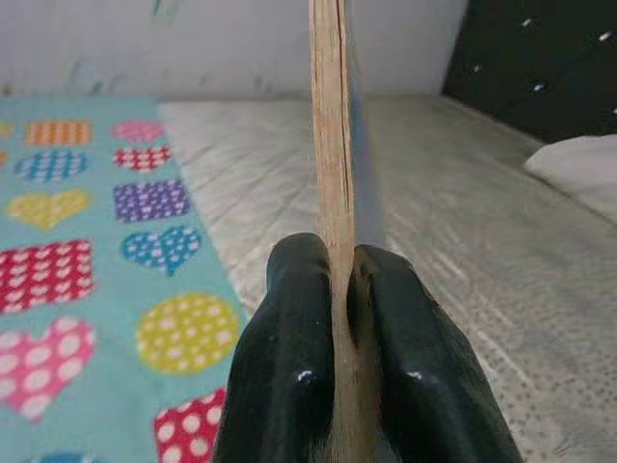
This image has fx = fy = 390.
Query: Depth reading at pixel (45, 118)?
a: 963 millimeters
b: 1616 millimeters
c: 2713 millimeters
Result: a
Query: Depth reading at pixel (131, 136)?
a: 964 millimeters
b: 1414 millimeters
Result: a
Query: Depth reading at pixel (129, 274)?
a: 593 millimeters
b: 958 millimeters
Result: a
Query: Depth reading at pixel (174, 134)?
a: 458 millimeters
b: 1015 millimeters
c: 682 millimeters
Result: b
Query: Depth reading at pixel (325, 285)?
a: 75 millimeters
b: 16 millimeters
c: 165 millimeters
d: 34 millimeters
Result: a
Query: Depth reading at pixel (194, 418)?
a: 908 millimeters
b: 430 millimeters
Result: b
